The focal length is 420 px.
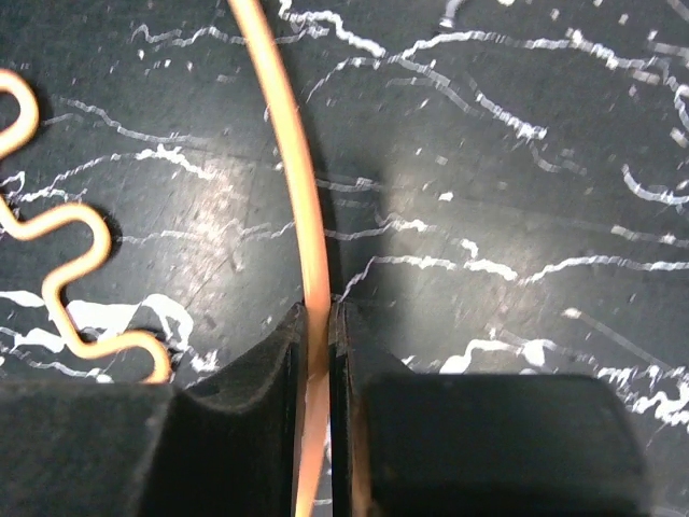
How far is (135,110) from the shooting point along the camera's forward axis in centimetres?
14.4

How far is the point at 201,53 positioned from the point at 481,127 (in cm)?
9.8

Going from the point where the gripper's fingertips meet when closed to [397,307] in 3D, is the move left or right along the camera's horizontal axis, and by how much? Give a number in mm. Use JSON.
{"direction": "right", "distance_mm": 27}

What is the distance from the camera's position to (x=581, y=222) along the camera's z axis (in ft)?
0.489

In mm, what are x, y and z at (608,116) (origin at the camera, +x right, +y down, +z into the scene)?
(91, -50, 144)

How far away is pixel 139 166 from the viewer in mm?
147

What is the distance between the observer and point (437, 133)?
0.145m

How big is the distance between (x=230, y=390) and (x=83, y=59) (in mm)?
134

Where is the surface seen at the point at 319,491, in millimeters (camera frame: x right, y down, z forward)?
(-10, 88, 161)

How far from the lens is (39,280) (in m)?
0.152

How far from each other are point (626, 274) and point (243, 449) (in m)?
0.152

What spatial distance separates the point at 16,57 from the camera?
0.466ft

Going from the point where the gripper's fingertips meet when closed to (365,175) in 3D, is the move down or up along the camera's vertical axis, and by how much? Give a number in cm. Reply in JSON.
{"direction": "up", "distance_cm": 4.7}

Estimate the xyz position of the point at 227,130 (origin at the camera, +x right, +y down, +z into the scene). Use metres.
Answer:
(-0.040, -0.045, 0.145)

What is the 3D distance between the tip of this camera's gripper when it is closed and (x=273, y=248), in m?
0.028

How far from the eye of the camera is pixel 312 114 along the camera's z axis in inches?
5.68

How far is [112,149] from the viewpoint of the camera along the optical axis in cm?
14.6

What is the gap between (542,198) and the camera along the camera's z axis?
0.485 feet

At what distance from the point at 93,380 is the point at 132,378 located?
1.5 centimetres

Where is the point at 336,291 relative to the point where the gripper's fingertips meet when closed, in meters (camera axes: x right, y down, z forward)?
(0.005, -0.006, 0.003)

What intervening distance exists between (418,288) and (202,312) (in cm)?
7.8

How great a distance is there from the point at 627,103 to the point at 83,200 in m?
0.192
